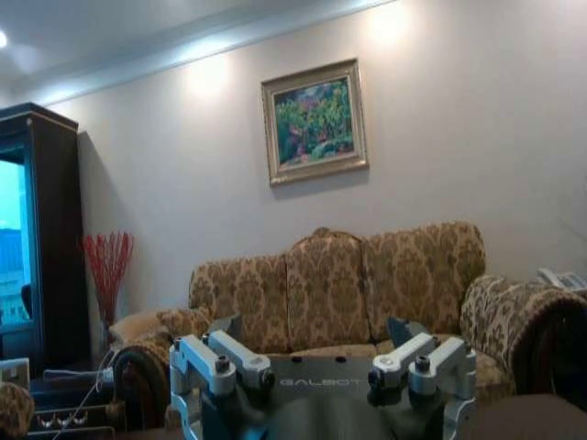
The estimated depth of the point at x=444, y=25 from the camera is 2.24 m.
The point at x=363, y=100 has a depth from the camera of 2.33 m.
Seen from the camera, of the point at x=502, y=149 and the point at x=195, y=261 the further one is the point at x=195, y=261.
